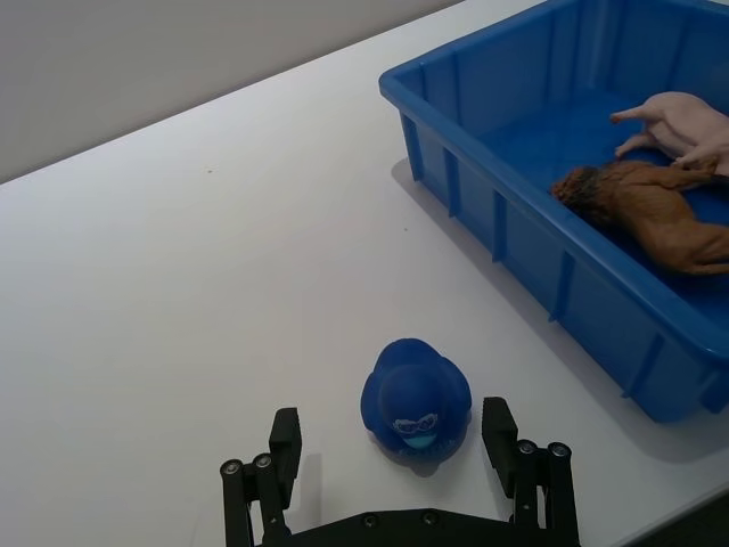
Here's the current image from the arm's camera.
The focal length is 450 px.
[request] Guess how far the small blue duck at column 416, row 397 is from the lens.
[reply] 16.6 centimeters, roughly.
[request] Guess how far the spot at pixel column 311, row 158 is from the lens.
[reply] 36.6 centimeters, roughly.
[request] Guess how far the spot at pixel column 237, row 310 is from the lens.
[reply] 27.6 centimeters, roughly.
